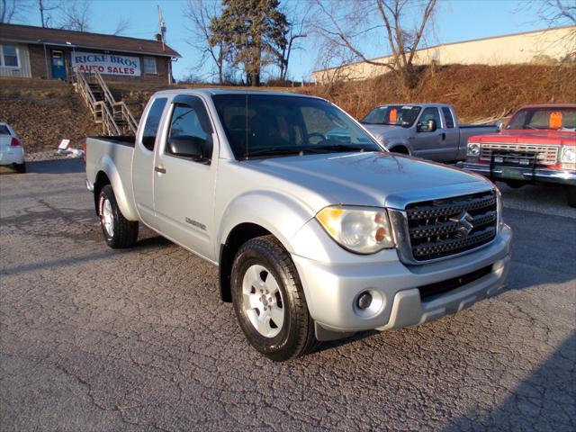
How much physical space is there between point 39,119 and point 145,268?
20044mm

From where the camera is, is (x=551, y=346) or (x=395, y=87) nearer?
(x=551, y=346)

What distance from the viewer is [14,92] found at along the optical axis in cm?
2353

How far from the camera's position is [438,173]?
3.34m

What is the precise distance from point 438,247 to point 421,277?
0.28 metres

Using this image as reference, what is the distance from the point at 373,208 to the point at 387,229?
6.0 inches

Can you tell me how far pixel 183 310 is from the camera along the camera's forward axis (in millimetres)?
3955

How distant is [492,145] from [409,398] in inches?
277

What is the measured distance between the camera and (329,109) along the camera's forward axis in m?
4.71

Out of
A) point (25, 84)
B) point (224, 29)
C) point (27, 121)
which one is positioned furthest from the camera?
point (224, 29)

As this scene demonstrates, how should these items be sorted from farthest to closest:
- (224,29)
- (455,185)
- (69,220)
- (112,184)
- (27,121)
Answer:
(224,29), (27,121), (69,220), (112,184), (455,185)

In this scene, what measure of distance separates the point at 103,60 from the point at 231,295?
38468 millimetres

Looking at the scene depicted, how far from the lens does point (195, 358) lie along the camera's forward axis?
10.5 ft

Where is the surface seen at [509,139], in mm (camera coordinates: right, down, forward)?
(4013, -1376, 8352)

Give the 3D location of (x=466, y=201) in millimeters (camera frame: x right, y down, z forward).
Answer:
(1181, -98, 3051)

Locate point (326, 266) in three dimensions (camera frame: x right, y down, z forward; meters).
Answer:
(0.21, 0.29, 2.59)

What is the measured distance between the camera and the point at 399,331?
3570mm

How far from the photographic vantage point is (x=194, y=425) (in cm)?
252

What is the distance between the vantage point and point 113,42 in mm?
37906

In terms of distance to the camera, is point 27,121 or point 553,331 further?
point 27,121

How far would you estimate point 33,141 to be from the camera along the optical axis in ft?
62.8

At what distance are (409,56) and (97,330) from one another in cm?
2951

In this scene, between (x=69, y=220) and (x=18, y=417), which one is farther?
(x=69, y=220)
